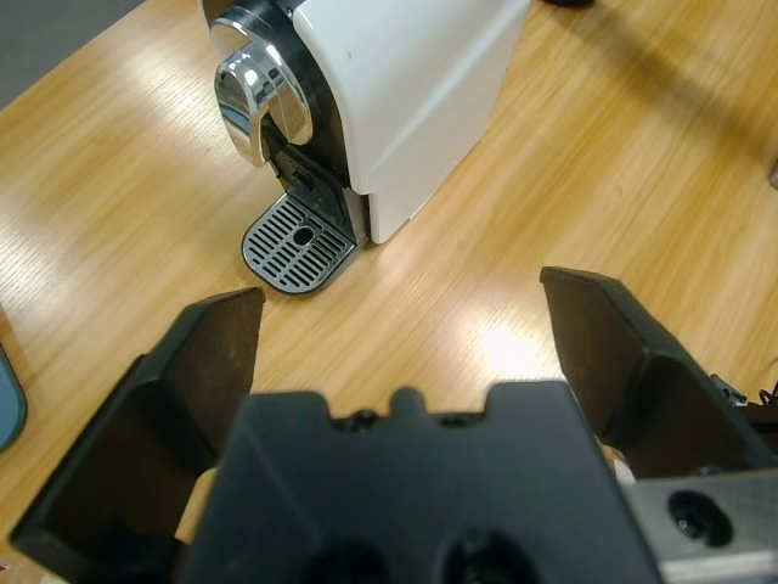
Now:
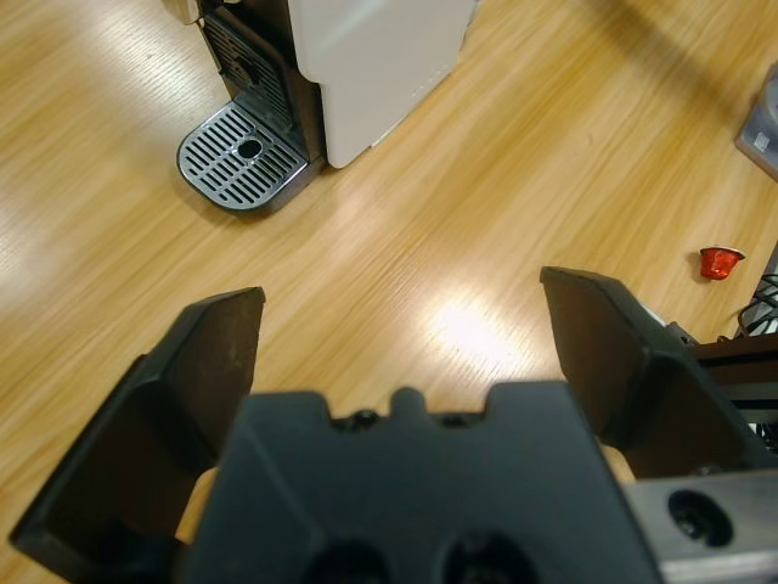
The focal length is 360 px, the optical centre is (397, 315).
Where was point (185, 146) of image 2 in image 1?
[248, 238]
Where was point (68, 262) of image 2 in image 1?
[151, 344]
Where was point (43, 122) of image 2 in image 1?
[120, 216]
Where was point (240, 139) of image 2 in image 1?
[294, 227]
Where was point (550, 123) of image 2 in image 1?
[578, 180]
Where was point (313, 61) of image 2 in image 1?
[364, 182]
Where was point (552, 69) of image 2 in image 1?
[577, 126]
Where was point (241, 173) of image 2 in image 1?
[297, 259]
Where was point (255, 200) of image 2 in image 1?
[311, 282]
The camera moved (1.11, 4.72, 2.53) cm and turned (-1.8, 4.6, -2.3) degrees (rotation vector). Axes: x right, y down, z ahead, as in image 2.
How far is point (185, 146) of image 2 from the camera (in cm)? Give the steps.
In image 1: (248, 238)
Lens distortion: small
Corrected for the turn = (248, 238) rotated by (1.8, -4.6, 2.3) degrees = (215, 216)
Shift in y = 216 - 146 = 70 px
Pixels from centre = 216 - 315 = -99 px
Depth = (focal length * move down - pixels from centre * move ahead) / shift = (360 * 4.72 - (-99) * 2.53) / 70 = (1699.2 - (-250.47)) / 70 = 1949.67 / 70 = 27.9 cm
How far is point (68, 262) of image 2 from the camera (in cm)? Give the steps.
In image 1: (151, 344)
Lens distortion: small
Corrected for the turn = (151, 344) rotated by (1.8, -4.6, 2.3) degrees = (106, 323)
Shift in y = 323 - 262 = 61 px
Pixels from centre = 323 - 315 = 8 px
Depth = (focal length * move down - pixels from centre * move ahead) / shift = (360 * 4.72 - 8 * 2.53) / 61 = (1699.2 - 20.24) / 61 = 1678.96 / 61 = 27.5 cm
